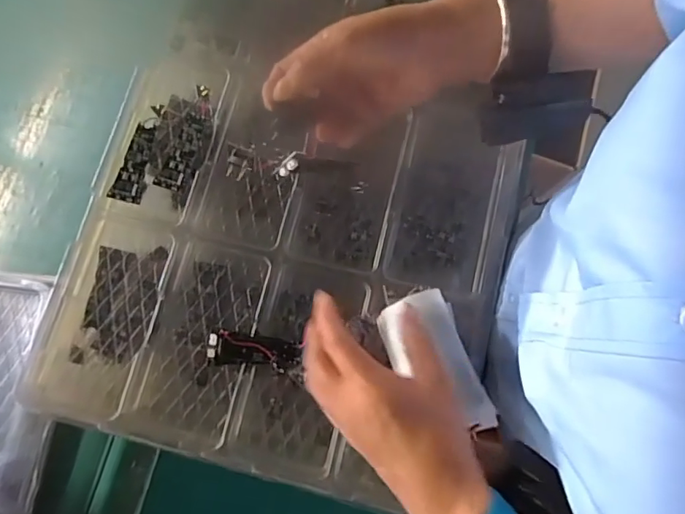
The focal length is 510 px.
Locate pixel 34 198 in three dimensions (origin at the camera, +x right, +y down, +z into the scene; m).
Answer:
(-0.367, -0.071, 0.603)

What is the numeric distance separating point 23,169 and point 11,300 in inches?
6.39

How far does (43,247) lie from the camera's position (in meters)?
0.593

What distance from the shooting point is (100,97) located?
2.070 ft

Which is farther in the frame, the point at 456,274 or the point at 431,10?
the point at 456,274

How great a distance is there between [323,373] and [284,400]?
14.7cm

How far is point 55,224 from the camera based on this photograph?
602mm

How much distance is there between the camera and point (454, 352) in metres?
0.416

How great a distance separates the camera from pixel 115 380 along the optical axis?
0.491 m

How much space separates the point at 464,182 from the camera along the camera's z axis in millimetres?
495

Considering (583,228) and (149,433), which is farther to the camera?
(149,433)

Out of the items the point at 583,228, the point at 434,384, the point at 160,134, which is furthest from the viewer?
the point at 160,134

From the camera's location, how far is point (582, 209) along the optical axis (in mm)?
271

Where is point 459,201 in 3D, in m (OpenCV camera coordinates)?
(0.116, -0.055, 0.497)

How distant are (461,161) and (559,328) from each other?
24.4cm

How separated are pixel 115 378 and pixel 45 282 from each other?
5.38 inches

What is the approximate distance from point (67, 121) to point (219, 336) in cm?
36.3

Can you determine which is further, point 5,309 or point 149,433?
point 5,309

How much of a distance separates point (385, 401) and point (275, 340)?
0.600 ft

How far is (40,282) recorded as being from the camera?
1.757ft

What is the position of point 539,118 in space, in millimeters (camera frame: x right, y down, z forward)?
(137, -97, 345)

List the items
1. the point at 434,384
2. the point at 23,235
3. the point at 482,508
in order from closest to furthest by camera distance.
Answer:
the point at 482,508 < the point at 434,384 < the point at 23,235

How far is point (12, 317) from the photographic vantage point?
0.550 metres
